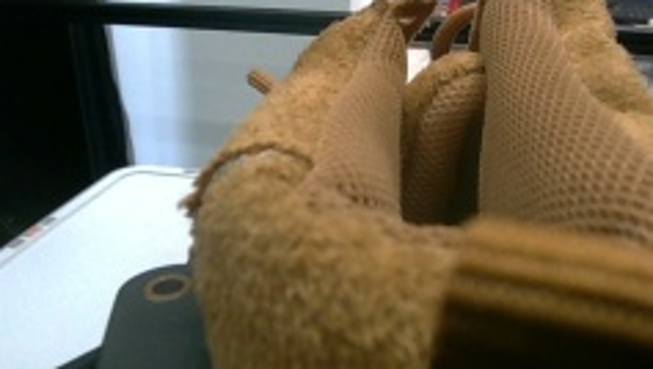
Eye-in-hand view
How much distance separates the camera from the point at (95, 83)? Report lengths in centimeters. 158.7 cm
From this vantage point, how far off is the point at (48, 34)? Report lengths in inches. 52.8 in
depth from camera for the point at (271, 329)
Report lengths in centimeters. 5.8 cm
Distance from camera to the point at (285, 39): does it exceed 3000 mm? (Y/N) N
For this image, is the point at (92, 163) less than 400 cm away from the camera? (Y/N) Y
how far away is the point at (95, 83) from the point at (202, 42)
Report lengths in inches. 12.2 in
